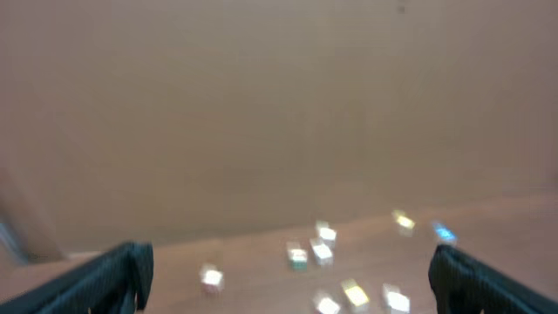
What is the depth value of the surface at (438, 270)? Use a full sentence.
Along the camera's viewing axis, the surface at (438, 270) is 8.9 cm out.
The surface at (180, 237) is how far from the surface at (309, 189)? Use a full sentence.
The 3D distance between the surface at (309, 189) and the surface at (180, 237) comes to 36.4 cm.
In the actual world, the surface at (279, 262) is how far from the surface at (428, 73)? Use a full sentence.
The straight-line distance between the surface at (279, 262) and the surface at (428, 73) is 54.2 cm.
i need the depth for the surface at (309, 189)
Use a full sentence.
From the viewpoint of this photo, the surface at (309, 189) is 72.9 cm away.
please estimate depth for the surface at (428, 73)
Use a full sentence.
The camera sees the surface at (428, 73) at a depth of 62.6 cm.
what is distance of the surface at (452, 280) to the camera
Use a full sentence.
Looking through the camera, the surface at (452, 280) is about 8.1 cm away.
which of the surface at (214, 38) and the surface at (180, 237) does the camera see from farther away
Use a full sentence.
Between the surface at (214, 38) and the surface at (180, 237), the object deeper in the scene is the surface at (180, 237).
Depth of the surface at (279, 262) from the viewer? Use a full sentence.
The image puts the surface at (279, 262) at a depth of 64.9 cm.
